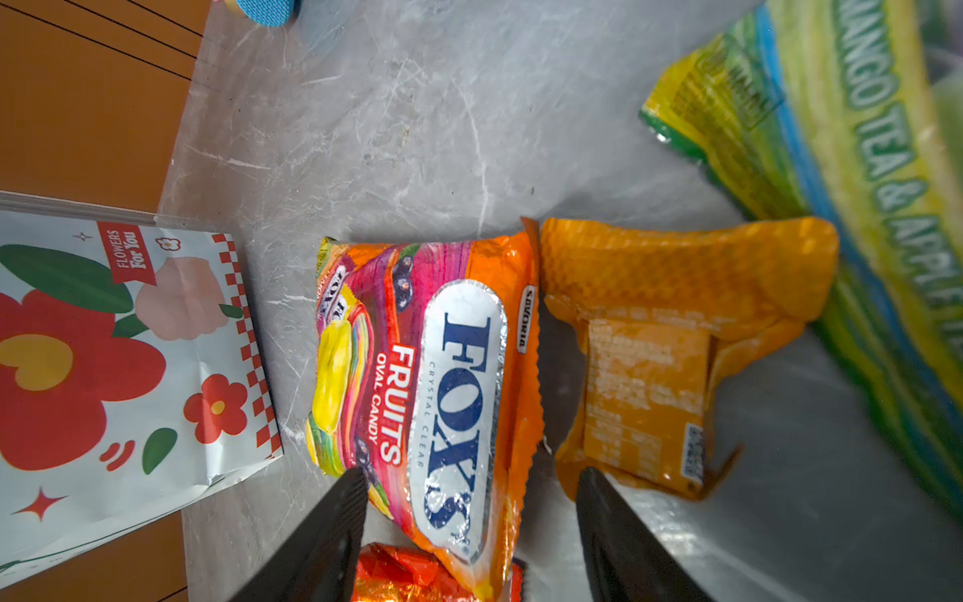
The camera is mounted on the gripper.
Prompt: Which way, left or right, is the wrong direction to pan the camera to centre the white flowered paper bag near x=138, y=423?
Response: Right

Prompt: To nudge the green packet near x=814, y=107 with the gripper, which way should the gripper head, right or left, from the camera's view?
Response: Right

